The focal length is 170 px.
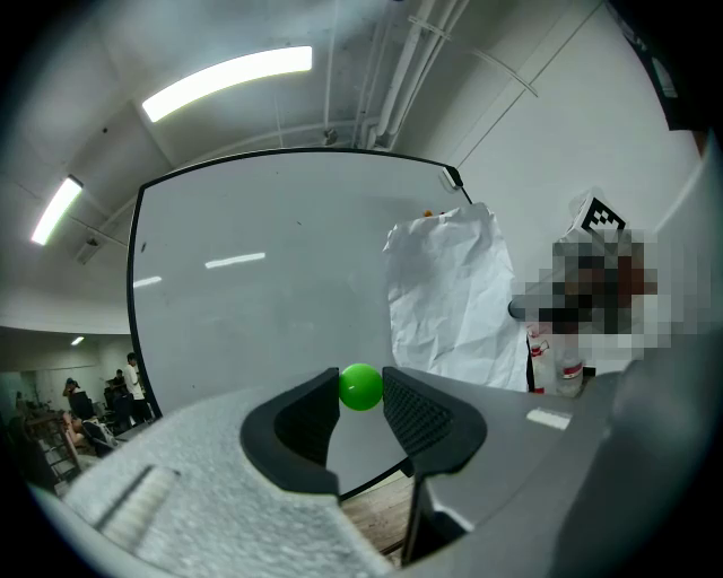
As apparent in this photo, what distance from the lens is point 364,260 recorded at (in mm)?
397

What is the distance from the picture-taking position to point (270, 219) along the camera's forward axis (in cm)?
34.3

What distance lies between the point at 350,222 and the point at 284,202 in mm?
170

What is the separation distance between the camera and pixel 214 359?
24.3cm

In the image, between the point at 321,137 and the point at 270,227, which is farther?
the point at 321,137

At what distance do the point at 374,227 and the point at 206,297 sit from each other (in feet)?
1.362

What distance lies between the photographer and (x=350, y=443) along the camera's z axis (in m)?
0.287

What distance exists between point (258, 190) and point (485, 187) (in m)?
1.787

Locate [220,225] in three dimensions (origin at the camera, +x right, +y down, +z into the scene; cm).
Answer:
(-30.9, -13.5, 30.0)

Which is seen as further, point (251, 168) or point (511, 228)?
point (511, 228)

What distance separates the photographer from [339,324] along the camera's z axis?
342 mm

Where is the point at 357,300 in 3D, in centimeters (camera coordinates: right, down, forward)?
(-0.9, 3.1, 36.6)

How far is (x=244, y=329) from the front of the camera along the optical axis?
27.8 cm

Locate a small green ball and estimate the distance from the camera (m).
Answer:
(359, 387), 0.097 m

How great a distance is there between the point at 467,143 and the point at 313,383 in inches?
82.59

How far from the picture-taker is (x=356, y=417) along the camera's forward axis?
1.003 feet

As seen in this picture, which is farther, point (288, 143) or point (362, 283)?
point (288, 143)

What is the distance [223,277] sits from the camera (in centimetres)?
28.3
